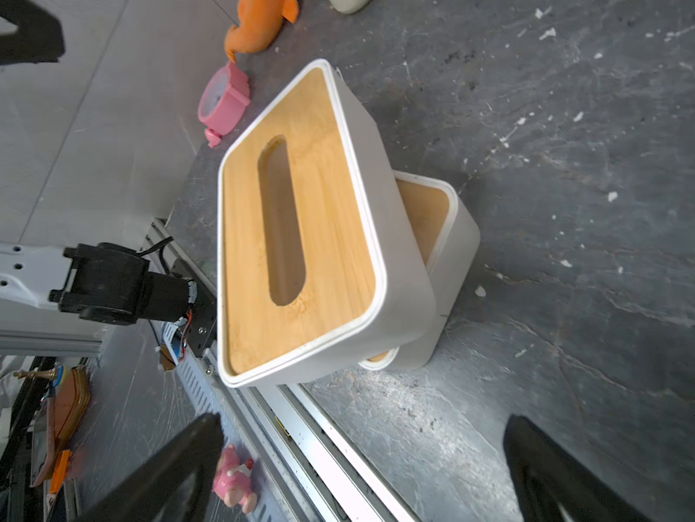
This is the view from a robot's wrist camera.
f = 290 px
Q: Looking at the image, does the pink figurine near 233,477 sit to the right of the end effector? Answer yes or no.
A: no
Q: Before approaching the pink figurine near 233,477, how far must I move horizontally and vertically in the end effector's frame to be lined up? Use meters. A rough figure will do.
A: Go 0.12 m to the left and 0.20 m down.
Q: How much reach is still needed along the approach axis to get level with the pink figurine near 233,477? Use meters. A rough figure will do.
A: Roughly 0.09 m ahead of the tips.
